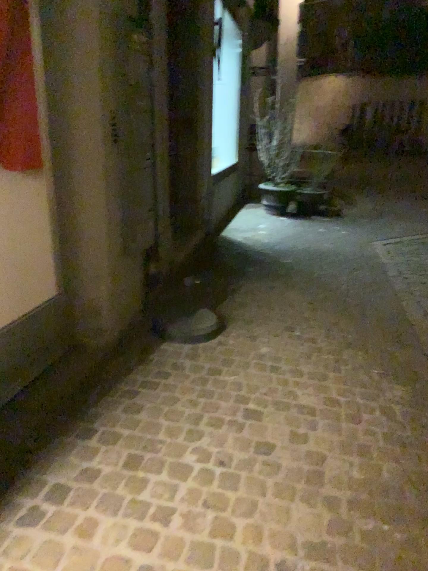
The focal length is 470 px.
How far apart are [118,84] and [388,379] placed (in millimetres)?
2146

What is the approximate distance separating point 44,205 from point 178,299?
1.21 metres

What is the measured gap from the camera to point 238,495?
1736 mm

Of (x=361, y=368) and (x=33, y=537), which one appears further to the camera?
(x=361, y=368)

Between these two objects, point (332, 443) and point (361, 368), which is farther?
point (361, 368)

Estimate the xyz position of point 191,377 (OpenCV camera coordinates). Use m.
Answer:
(-0.11, 0.52, 2.50)

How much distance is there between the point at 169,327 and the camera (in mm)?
2932

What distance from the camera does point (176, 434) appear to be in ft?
6.72

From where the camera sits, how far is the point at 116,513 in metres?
1.63

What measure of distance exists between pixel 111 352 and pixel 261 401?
0.92m

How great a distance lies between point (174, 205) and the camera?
480cm

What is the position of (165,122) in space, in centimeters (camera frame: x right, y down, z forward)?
(-28, -92, 276)

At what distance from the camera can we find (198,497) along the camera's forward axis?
5.63 feet

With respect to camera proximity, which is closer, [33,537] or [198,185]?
[33,537]

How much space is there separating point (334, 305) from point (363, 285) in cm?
61

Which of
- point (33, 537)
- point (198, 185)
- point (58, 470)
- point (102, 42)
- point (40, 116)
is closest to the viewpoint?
point (33, 537)

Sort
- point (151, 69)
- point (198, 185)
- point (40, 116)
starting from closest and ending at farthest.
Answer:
point (40, 116), point (151, 69), point (198, 185)

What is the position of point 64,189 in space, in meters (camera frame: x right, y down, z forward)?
(-0.78, -0.47, 2.49)

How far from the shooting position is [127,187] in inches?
107

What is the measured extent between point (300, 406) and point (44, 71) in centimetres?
208

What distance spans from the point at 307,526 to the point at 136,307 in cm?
172

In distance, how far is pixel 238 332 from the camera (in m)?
3.04

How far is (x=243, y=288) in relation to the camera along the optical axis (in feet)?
12.5
